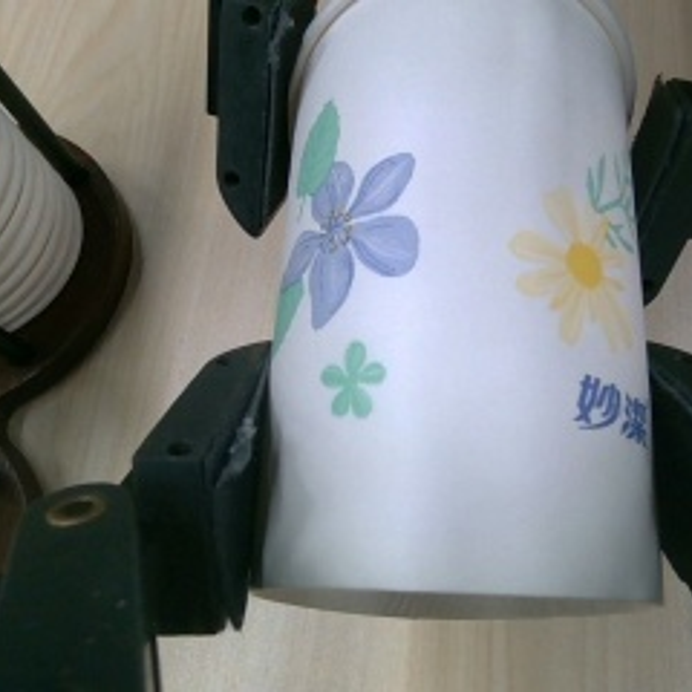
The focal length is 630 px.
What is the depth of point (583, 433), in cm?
6.3
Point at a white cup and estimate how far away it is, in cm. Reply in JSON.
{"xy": [459, 477], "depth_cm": 5.9}
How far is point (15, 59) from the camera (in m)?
0.250
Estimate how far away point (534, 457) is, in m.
0.060
